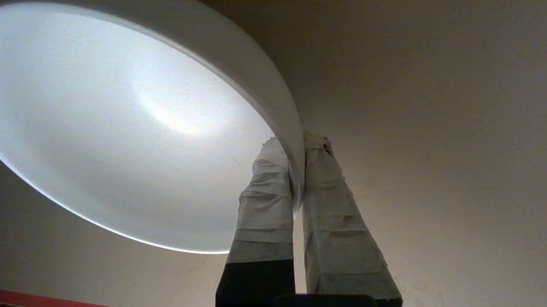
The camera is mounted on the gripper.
Q: Of the spot at pixel 14,250 and the spot at pixel 536,296, is the latter farther from the camera? Write 1 for yes and 0 for no.
A: 1
Q: Estimate how far from the lens the spot at pixel 497,268 is.
A: 10.9 inches.
Q: Say whether the spot at pixel 543,302 is located less than 5.1 inches from the camera that shot this. Write 1 for yes and 0 for no.
A: 0
Q: What's the distance from my viewpoint to the spot at pixel 438,306?
A: 11.6 inches.
